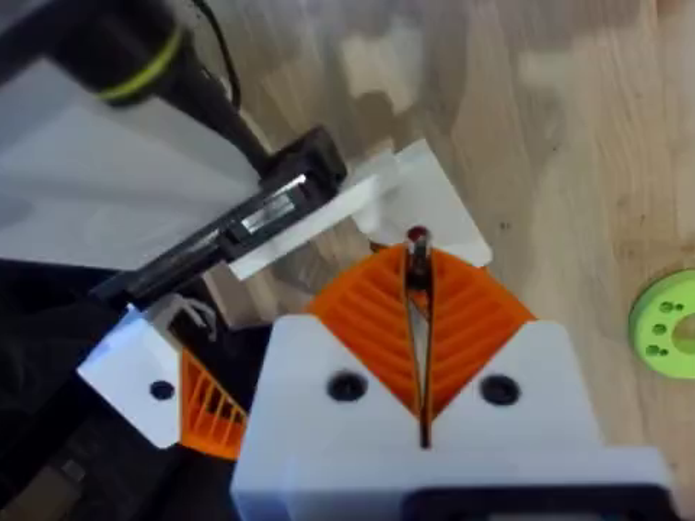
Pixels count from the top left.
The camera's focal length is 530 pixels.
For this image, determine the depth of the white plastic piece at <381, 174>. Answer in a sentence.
The white plastic piece at <381, 174> sits 19.5 centimetres from the camera.
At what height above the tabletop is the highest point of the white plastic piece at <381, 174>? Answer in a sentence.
The top of the white plastic piece at <381, 174> is 19.2 centimetres above the tabletop.
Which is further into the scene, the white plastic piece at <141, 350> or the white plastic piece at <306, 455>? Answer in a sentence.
Of the white plastic piece at <141, 350> and the white plastic piece at <306, 455>, the more remote from the camera is the white plastic piece at <141, 350>.
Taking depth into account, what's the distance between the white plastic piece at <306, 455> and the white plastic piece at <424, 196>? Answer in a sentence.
The distance from the white plastic piece at <306, 455> to the white plastic piece at <424, 196> is 14.2 centimetres.
